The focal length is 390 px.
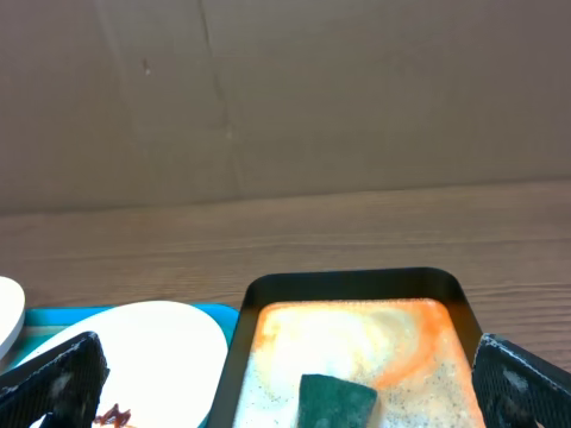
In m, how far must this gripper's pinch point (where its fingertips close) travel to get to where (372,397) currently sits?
0.189

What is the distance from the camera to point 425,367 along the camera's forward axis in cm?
29.4

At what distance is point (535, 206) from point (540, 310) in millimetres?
226

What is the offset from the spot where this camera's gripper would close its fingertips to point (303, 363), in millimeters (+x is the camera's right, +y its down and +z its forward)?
(15, 87, 219)

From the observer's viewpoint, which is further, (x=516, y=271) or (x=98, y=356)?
(x=516, y=271)

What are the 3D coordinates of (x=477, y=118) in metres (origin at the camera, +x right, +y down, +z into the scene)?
(0.276, -0.138, 0.551)

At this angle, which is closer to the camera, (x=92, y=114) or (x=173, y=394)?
(x=173, y=394)

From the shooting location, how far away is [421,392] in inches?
10.84

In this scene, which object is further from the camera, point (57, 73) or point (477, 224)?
point (57, 73)

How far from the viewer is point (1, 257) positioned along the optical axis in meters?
0.580

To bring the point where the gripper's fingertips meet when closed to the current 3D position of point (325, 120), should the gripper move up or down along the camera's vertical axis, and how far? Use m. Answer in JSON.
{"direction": "up", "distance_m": 0.174}

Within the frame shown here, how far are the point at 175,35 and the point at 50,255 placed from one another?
0.367 metres

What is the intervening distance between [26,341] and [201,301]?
17.3 cm

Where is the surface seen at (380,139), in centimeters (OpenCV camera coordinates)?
(14.3, -11.2, 58.1)

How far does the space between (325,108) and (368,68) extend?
0.081m

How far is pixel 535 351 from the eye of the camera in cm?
30.7

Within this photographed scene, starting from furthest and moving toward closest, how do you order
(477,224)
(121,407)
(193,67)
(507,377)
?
1. (193,67)
2. (477,224)
3. (121,407)
4. (507,377)

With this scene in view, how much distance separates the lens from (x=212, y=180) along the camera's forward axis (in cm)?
64.4

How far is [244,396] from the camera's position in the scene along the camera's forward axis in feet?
0.957

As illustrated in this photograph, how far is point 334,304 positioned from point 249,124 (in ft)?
1.092

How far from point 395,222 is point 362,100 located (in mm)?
183

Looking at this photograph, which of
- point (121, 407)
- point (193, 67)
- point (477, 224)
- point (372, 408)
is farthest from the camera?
point (193, 67)

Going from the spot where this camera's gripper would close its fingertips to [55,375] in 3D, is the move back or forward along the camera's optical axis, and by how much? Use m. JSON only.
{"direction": "back", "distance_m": 0.019}

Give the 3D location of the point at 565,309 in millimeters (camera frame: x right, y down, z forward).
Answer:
(252, 86, 343)

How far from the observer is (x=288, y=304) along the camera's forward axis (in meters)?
0.374

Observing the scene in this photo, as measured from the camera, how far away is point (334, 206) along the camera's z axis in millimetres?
596

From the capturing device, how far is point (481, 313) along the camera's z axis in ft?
1.157
